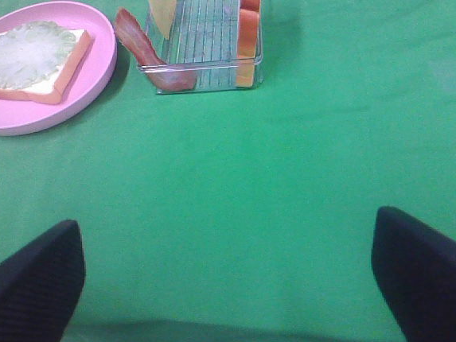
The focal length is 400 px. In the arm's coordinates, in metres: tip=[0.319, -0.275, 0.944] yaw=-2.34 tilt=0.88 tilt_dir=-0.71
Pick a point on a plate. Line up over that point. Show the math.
Plate: pixel (0, 117)
Where the gripper would land: (233, 316)
Offset right in the image: about -0.252 m
Offset up in the image: about 0.210 m
Image right, in the arm's axes = (cos(yaw), sin(yaw)) = (cos(-2.34), sin(-2.34)) = (-0.696, -0.718)
Image up, in the arm's axes = (-sin(yaw), cos(yaw)) = (0.718, -0.696)
Move = offset right * image right + offset up * image up = -0.252 * (-0.696, -0.718) + 0.210 * (0.718, -0.696) = (0.326, 0.035) m
New position = tip + move = (0.319, -0.275) + (0.326, 0.035) = (0.645, -0.240) m
Distance to move = sqrt(0.326^2 + 0.035^2) = 0.328 m
Lined up before the move (within 0.02 m)? 0.328 >= 0.02, so no
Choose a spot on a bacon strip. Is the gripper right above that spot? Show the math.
Bacon strip: pixel (129, 33)
Where the gripper would land: (233, 316)
Offset right in the image: about -0.096 m
Offset up in the image: about 0.257 m
Image right, in the arm's axes = (cos(yaw), sin(yaw)) = (cos(-2.34), sin(-2.34)) = (-0.696, -0.718)
Image up, in the arm's axes = (-sin(yaw), cos(yaw)) = (0.718, -0.696)
Move = offset right * image right + offset up * image up = -0.096 * (-0.696, -0.718) + 0.257 * (0.718, -0.696) = (0.251, -0.110) m
New position = tip + move = (0.319, -0.275) + (0.251, -0.110) = (0.570, -0.385) m
Distance to move = sqrt(0.251^2 + (-0.110)^2) = 0.274 m
Lined up (within 0.02 m)? 0.274 >= 0.02, so no
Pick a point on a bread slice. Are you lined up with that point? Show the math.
Bread slice: pixel (48, 91)
Where the gripper would land: (233, 316)
Offset right in the image: about -0.194 m
Offset up in the image: about 0.229 m
Image right, in the arm's axes = (cos(yaw), sin(yaw)) = (cos(-2.34), sin(-2.34)) = (-0.696, -0.718)
Image up, in the arm's axes = (-sin(yaw), cos(yaw)) = (0.718, -0.696)
Move = offset right * image right + offset up * image up = -0.194 * (-0.696, -0.718) + 0.229 * (0.718, -0.696) = (0.299, -0.020) m
New position = tip + move = (0.319, -0.275) + (0.299, -0.020) = (0.618, -0.295) m
Distance to move = sqrt(0.299^2 + (-0.020)^2) = 0.300 m
Lined up (within 0.02 m)? 0.300 >= 0.02, so no
